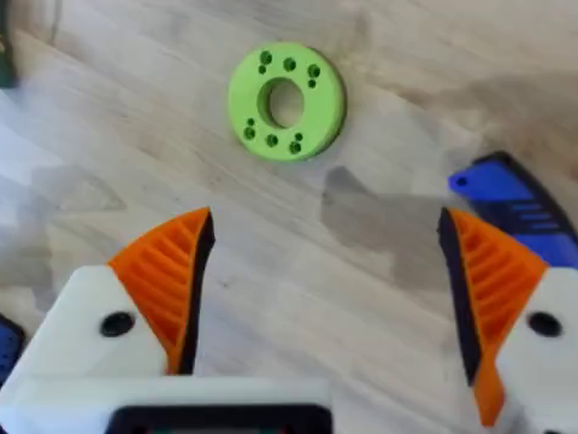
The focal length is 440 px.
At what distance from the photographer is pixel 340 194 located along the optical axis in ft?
1.143

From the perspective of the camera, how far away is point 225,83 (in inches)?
14.23

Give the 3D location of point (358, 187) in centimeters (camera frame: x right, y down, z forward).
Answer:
(5.5, -2.3, 34.2)

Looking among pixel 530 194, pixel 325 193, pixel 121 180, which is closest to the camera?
pixel 530 194

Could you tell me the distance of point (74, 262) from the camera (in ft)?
1.486

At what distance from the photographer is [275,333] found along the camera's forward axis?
0.395 meters

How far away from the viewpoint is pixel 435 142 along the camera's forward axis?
31.6cm

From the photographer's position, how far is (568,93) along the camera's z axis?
0.922 feet

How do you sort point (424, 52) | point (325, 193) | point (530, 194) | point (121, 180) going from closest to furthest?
point (530, 194), point (424, 52), point (325, 193), point (121, 180)

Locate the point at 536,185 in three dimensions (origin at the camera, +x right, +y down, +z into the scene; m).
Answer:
(0.166, -0.021, 0.283)

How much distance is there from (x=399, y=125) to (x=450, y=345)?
0.585ft

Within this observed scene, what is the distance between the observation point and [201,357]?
42.6 cm

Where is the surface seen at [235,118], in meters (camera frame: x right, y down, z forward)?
(-0.041, -0.076, 0.344)

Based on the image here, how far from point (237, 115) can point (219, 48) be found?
0.061 metres

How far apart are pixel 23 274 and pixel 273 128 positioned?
32.3cm

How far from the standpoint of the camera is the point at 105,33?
388 millimetres

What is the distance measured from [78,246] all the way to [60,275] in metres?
0.041

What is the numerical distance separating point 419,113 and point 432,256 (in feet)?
0.357

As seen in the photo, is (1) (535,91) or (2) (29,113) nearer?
(1) (535,91)

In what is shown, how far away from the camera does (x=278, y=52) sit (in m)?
0.321

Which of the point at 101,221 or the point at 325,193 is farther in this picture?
the point at 101,221

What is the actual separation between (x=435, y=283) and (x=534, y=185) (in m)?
0.105

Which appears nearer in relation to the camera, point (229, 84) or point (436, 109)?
point (436, 109)
